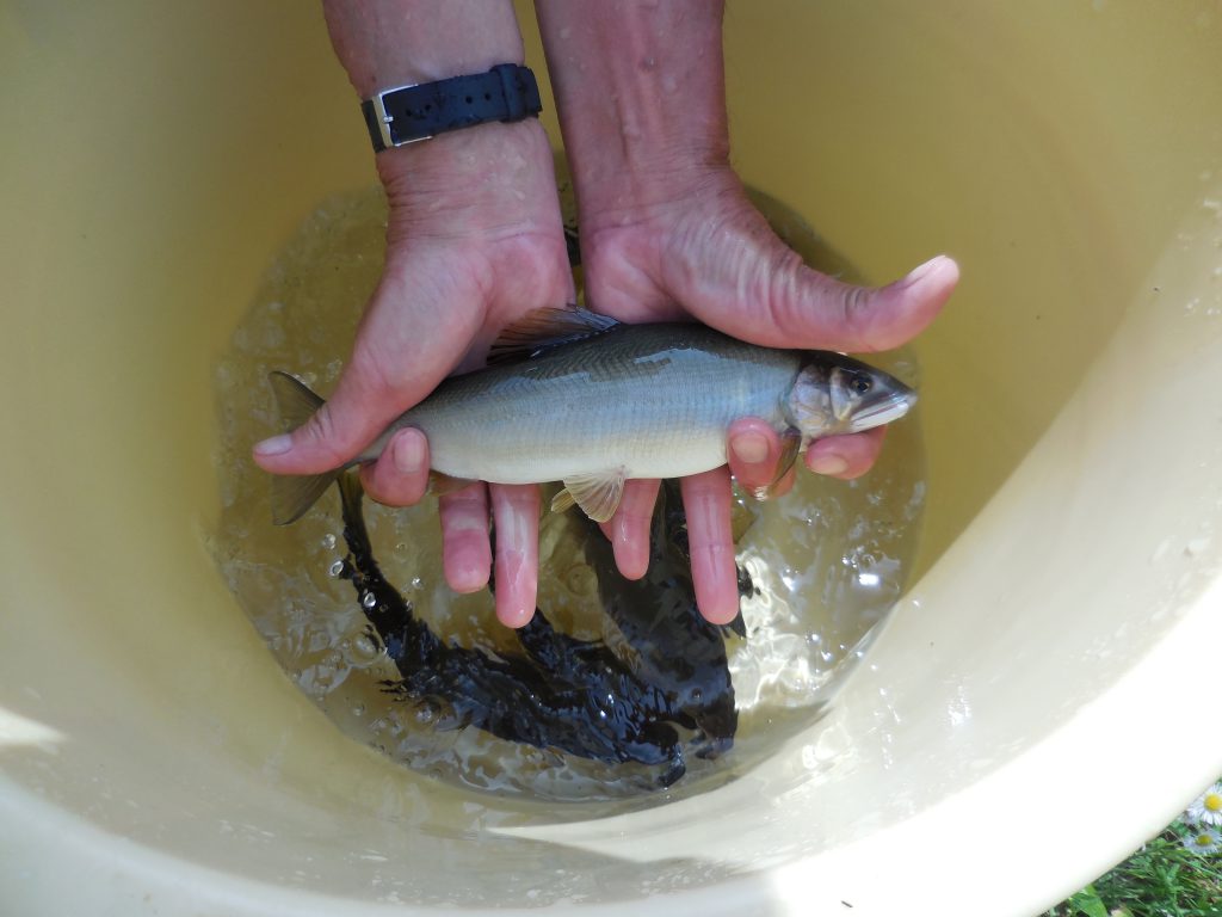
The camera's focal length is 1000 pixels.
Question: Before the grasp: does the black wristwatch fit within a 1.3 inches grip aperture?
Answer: Yep

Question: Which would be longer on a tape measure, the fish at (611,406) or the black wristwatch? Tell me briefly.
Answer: It's the fish.

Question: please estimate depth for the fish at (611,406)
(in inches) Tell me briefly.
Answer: It's 13.6 inches away.

